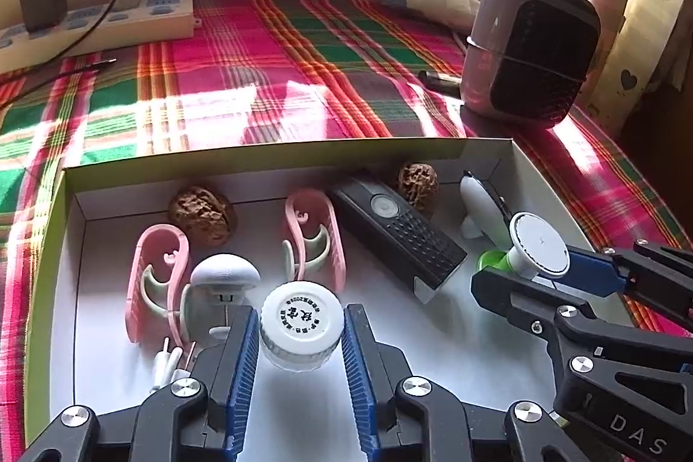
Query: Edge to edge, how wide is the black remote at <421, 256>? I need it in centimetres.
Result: 2.7
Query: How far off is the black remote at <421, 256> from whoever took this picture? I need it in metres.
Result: 0.145
